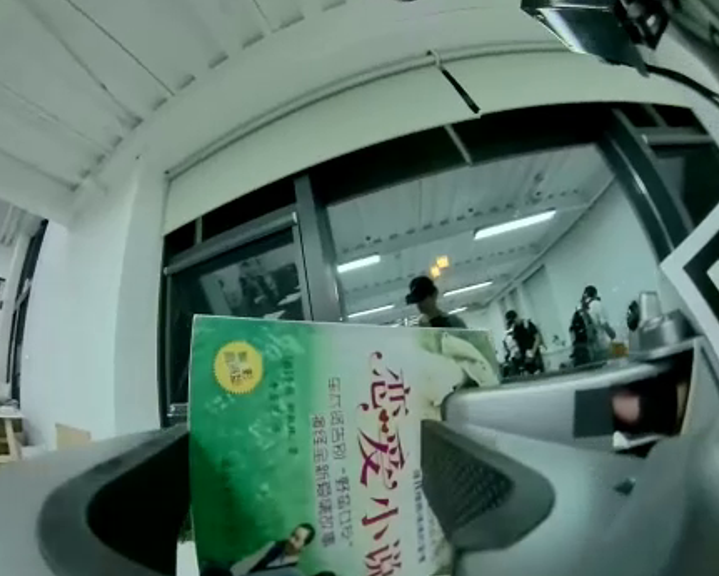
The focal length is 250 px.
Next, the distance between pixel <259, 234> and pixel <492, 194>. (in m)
3.015
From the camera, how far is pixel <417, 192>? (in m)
2.710
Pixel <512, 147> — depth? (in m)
1.194
